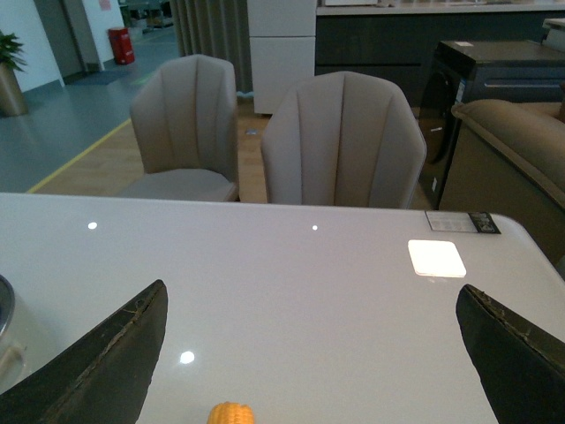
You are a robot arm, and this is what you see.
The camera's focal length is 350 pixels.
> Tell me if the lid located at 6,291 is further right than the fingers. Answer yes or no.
No.
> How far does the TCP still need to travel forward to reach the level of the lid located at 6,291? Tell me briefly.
21 centimetres in the pointing direction.
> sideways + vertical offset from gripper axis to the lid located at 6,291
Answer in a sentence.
Move 31 centimetres left and 19 centimetres down.
